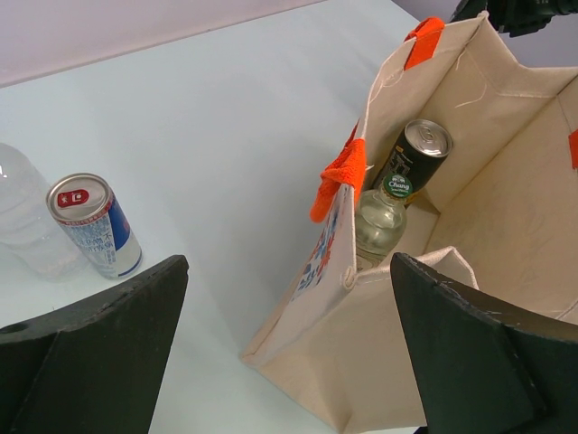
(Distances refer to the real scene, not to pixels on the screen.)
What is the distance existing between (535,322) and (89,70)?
0.69 meters

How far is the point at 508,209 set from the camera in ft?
1.13

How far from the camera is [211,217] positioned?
18.28 inches

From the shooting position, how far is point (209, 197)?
48.0cm

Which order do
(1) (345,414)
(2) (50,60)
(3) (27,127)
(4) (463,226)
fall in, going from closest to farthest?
1. (1) (345,414)
2. (4) (463,226)
3. (3) (27,127)
4. (2) (50,60)

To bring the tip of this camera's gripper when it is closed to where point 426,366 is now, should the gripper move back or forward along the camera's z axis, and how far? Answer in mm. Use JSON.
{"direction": "back", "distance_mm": 38}

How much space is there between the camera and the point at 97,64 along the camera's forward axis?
588 millimetres

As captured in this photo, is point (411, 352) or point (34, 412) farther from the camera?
point (411, 352)

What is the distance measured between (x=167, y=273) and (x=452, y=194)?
41.4cm

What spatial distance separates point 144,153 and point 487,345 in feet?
1.68

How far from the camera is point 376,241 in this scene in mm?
354

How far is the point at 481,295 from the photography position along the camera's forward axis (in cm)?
9.7

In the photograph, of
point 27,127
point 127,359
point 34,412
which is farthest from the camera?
point 27,127

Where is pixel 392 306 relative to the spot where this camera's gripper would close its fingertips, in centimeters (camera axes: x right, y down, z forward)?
(6.0, 3.3, 5.5)

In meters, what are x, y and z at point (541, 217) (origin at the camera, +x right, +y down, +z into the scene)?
(0.215, -0.002, 0.301)

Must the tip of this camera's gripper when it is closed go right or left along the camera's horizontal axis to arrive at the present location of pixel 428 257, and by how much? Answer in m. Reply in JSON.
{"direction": "right", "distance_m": 0.071}

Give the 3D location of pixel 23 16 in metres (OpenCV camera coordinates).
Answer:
(-0.389, -0.294, 0.509)

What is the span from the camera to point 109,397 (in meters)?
0.09

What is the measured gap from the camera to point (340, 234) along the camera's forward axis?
0.627ft

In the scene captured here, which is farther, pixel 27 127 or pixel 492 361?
pixel 27 127

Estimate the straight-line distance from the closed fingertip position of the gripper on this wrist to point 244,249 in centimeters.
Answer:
30.4

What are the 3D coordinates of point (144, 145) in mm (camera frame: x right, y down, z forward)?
(-215, -109, 512)

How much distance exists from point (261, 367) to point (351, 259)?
254 mm

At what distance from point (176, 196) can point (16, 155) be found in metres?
0.20

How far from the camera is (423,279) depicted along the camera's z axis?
4.47 inches

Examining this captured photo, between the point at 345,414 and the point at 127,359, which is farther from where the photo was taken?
the point at 345,414

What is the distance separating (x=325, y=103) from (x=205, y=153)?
0.23 m
